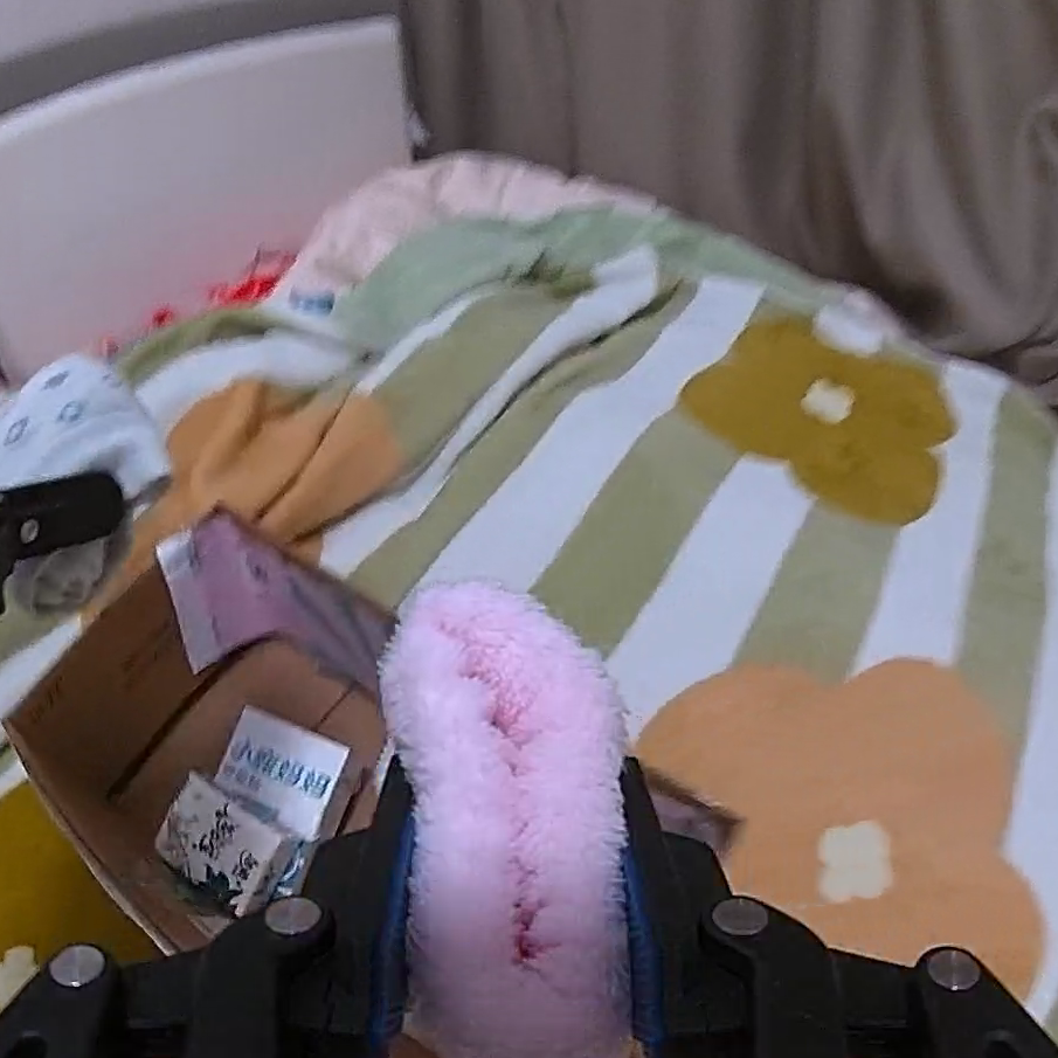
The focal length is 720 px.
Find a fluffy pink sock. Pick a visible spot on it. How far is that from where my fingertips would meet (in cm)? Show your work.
Where the fingertips would meet: at (513, 794), depth ≈ 12.9 cm
Fluffy pink sock: at (509, 796), depth ≈ 9.7 cm
Forward = object depth − fingertip depth = 9.7 − 12.9 = -3.2 cm
Right of the fingertips ≈ -0.1 cm
Down from the fingertips ≈ -0.9 cm
Total distance = √(forward² + right² + down²) = √((-3.2)² + (-0.1)² + (-0.9)²) = 3.3 cm
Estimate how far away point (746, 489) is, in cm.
50.4
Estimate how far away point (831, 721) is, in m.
0.384
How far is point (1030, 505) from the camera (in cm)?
50.3
